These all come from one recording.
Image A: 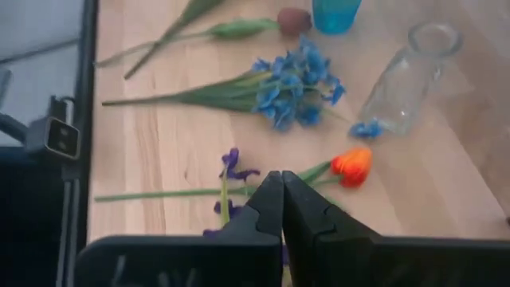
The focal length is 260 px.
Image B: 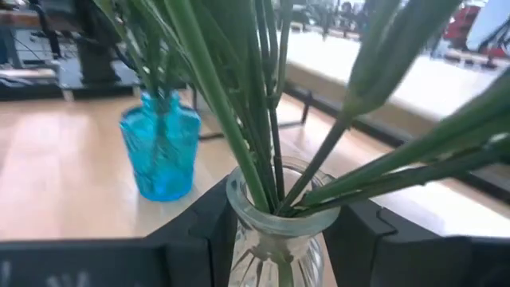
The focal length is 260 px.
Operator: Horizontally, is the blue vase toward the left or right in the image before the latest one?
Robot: Right
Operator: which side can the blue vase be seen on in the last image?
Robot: Left
